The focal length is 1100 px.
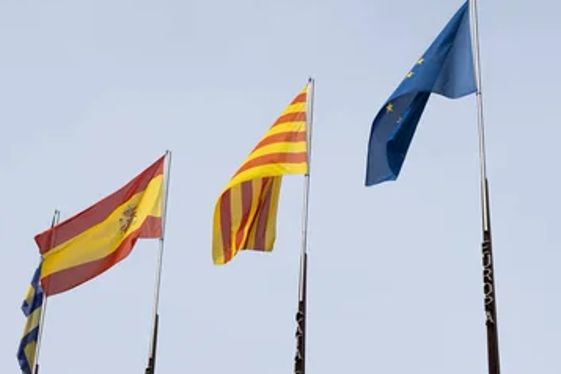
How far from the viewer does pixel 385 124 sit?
1032 inches

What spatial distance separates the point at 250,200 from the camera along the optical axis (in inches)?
1128

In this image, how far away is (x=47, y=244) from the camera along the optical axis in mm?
33046

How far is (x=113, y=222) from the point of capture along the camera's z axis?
32.7m

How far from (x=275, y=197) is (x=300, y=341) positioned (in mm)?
4617

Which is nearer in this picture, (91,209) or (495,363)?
(495,363)

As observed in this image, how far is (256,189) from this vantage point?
28.7 m

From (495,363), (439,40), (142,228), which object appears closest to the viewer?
(495,363)

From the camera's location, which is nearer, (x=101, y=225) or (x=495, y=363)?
(x=495, y=363)

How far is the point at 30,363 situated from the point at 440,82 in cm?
1769

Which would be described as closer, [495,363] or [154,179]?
[495,363]

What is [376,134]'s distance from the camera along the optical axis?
26.4 m

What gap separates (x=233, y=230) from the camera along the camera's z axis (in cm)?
2854

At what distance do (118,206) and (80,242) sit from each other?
156 centimetres

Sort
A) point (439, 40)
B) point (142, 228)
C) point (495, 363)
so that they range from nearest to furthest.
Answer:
point (495, 363) → point (439, 40) → point (142, 228)

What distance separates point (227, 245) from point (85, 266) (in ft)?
19.3

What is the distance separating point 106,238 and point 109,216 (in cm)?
69

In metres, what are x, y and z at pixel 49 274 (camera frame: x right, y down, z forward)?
(-6.87, 2.59, 32.55)

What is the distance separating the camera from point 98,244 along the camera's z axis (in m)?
32.4

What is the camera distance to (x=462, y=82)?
1017 inches

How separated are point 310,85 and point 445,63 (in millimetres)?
5127

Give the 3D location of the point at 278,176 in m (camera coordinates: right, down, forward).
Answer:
(-0.04, -0.27, 28.99)

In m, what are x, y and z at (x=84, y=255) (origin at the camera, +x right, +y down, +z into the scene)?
(-5.81, 2.02, 32.38)
